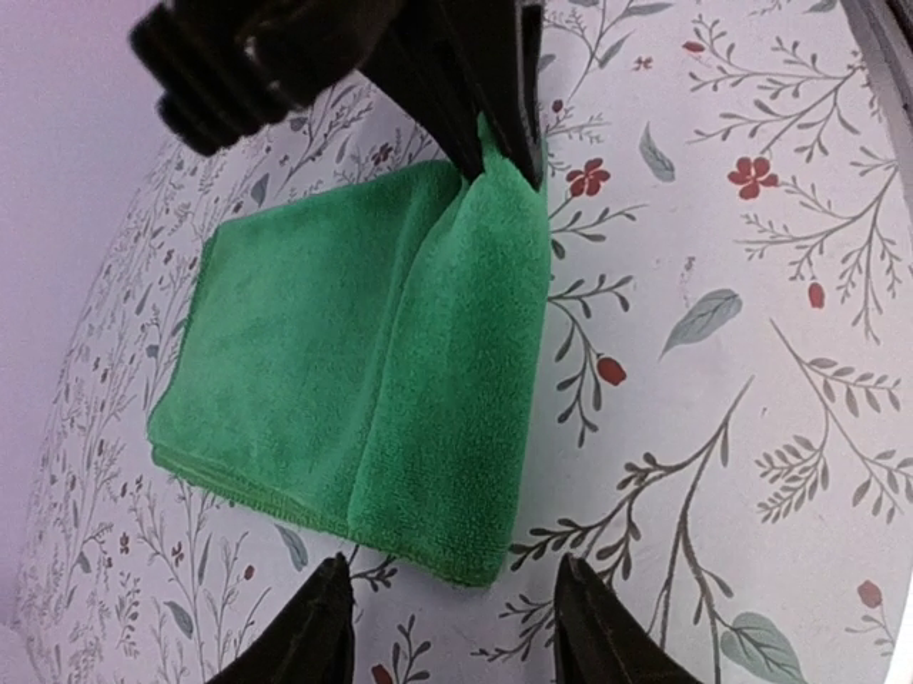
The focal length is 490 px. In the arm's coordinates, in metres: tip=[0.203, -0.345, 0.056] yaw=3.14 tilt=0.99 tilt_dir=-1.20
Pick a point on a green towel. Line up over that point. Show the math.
Green towel: pixel (347, 398)
Going straight down, the gripper lands at: (537, 570)
Offset right in the image: about -0.072 m
Offset up in the image: about 0.066 m
Image right, in the arm's axes = (cos(yaw), sin(yaw)) = (cos(3.14), sin(3.14)) = (-1.000, 0.002)
Image up, in the arm's axes = (-sin(yaw), cos(yaw)) = (-0.002, -1.000)
Move = offset right * image right + offset up * image up = -0.072 * (-1.000, 0.002) + 0.066 * (-0.002, -1.000) = (0.072, -0.066) m
New position = tip + move = (0.203, -0.345) + (0.072, -0.066) = (0.275, -0.411) m
Length of the move = sqrt(0.072^2 + (-0.066)^2) = 0.098 m
Lined up to begin with (within 0.02 m)? 0.098 >= 0.02, so no
